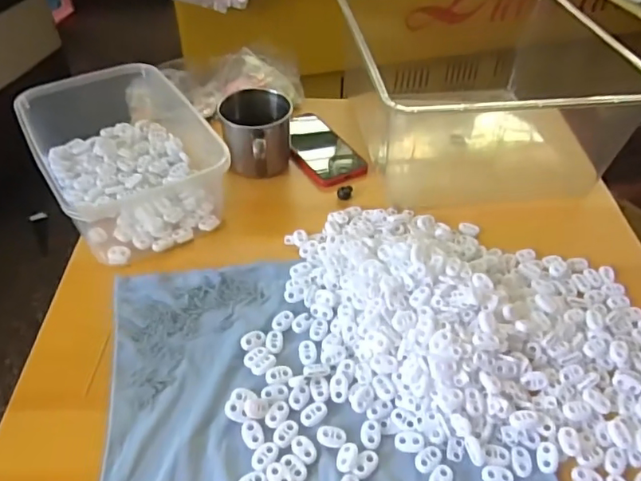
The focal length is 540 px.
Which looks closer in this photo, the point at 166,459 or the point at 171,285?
the point at 166,459

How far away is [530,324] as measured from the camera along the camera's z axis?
479 millimetres

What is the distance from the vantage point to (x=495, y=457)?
1.343 feet

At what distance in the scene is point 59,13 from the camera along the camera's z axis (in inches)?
76.96

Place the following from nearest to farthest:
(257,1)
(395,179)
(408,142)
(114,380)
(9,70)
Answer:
(114,380), (395,179), (408,142), (257,1), (9,70)

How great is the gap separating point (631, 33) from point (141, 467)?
139.9cm

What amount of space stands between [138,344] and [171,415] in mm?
75

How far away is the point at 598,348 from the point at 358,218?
25.9 centimetres

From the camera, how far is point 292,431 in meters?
0.42

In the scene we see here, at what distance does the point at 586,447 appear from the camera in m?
0.42

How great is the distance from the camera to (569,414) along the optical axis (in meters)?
0.43

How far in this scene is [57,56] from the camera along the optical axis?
4.402ft

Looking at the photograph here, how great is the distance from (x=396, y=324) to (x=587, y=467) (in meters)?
0.17

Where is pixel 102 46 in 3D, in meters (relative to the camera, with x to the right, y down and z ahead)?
(-0.942, -0.837, 2.312)

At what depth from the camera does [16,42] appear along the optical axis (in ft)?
3.89

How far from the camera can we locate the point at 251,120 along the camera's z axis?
629mm

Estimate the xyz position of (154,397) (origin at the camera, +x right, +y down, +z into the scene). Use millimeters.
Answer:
(-134, 126, 438)

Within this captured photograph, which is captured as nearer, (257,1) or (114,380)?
(114,380)

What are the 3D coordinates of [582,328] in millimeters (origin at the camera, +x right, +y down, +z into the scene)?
(236, 79, 488)

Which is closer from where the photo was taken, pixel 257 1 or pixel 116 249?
pixel 116 249

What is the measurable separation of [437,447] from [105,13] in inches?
94.07

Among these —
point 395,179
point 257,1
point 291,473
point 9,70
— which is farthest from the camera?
point 9,70

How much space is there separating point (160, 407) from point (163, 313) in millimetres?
90
